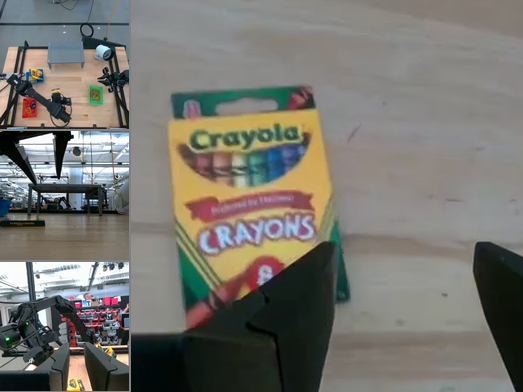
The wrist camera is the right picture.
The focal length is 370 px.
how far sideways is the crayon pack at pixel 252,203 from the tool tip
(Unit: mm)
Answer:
Best guess: 69 mm left.
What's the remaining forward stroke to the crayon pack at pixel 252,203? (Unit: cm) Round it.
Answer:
Roughly 7 cm ahead of the tips.
